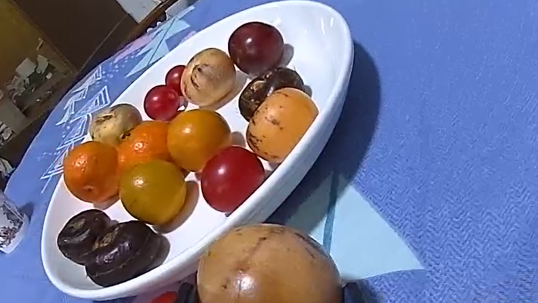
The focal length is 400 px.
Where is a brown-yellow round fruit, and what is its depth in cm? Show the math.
Location: (267, 284)
Endpoints: (200, 301), (338, 276)
Size in the image = √((338 - 200)² + (301 - 276)²) = 140 px
Actual size ≈ 4.0 cm
Depth = focal length · actual size / size in the image = 400 · 4.0 / 140 = 11.4 cm
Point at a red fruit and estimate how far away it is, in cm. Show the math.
Location: (234, 172)
Endpoints: (206, 201), (253, 154)
Size in the image = √((253 - 206)² + (201 - 154)²) = 66 px
Actual size ≈ 3.2 cm
Depth = focal length · actual size / size in the image = 400 · 3.2 / 66 = 19.4 cm
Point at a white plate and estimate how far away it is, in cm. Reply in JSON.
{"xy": [314, 29], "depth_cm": 25.2}
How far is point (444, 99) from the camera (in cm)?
19.0
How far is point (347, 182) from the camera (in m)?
0.192
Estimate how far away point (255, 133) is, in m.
0.185
